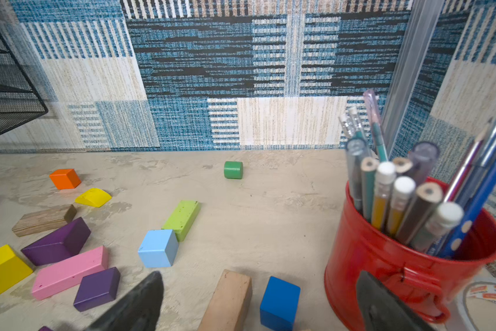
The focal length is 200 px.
### on the wrist cam picture how far up or down is the purple cube at pixel [97, 288] from where the fingers aim
In inches, please. No need to be exact.
down 4 inches

### How far are the pincers' tips from the red pen cup at pixel [408, 261]? In inches, please. No need to be exact.
3 inches

### Give the depth of the purple cube at pixel [97, 288] relative to the camera. In inches, please. No need to be exact.
8 inches

### Looking at this frame, should the TCP go left to align with the purple cube at pixel [97, 288]? Write 1 for yes and 0 for no.
1

